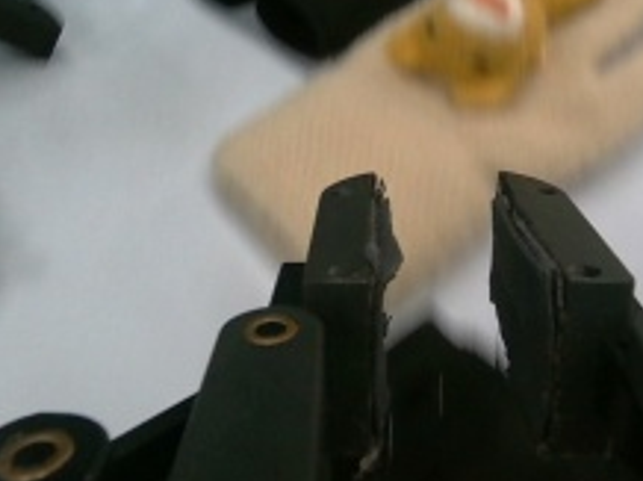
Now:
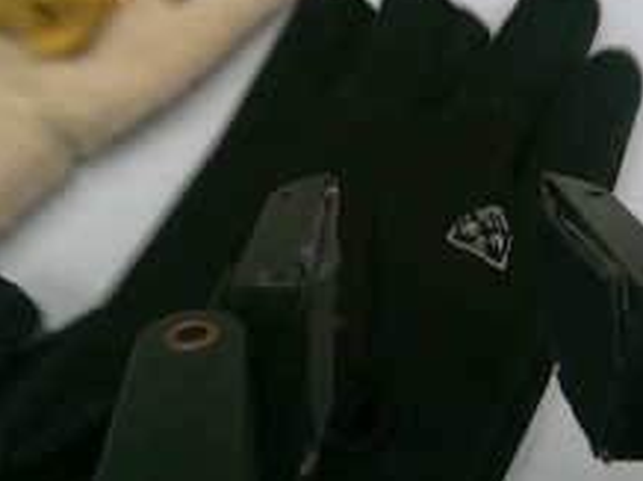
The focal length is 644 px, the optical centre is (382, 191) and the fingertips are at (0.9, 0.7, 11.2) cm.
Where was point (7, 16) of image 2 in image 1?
[437, 64]
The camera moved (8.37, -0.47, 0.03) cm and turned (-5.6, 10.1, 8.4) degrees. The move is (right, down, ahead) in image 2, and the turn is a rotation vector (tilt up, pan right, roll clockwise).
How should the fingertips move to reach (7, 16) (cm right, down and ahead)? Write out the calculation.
Same point in image 1: (437, 64)
Lens distortion: small
With the camera's turn undone = (437, 64) rotated by (5.6, -10.1, -8.4) degrees = (299, -2)
Shift in x = 299 − 7 = 292 px
Pixels from centre = 299 − 382 = -83 px
Depth = (focal length × move right − pixels from centre × move ahead) ÷ shift = (644 × 8.37 − (-83) × 0.03) ÷ 292 = (5390.28 − (-2.49)) ÷ 292 = 5392.77 ÷ 292 = 18.5 cm
Right of the camera = (x − centre x) × depth ÷ focal length = (7 − 382) × 18.5 ÷ 644 = -10.8 cm
Down from the camera = (y − centre y) × depth ÷ focal length = (16 − 191) × 18.5 ÷ 644 = -5.0 cm
Offset = (right, down, depth) − fingertips = (-10.8, -5.0, 18.5) − (0.9, 0.7, 11.2) = (-11.7, -5.7, 7.3) cm
Between the fingers? no
